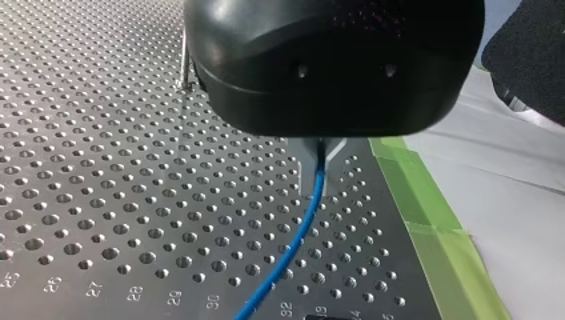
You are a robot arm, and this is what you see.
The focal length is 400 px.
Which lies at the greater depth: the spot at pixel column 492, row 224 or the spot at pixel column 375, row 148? Between the spot at pixel column 375, row 148 and the spot at pixel column 492, row 224, the one that lies farther from the camera is the spot at pixel column 375, row 148.
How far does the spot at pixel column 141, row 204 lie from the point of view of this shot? Seen from the camera, the spot at pixel column 141, row 204 lies at a depth of 26.4 centimetres.
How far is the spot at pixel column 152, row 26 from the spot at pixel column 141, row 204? From the spot at pixel column 152, row 26 to the spot at pixel column 141, row 204 it is 37.5 centimetres.
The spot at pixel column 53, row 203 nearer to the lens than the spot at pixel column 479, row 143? Yes.
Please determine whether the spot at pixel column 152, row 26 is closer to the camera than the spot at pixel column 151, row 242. No.
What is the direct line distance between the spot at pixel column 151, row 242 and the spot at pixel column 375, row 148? Going straight from the spot at pixel column 151, row 242 to the spot at pixel column 375, row 148 covers 24.2 centimetres.
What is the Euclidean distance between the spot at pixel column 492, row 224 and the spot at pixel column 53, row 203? In the real scene, the spot at pixel column 492, row 224 and the spot at pixel column 53, row 203 are separated by 32.8 centimetres, point to point.
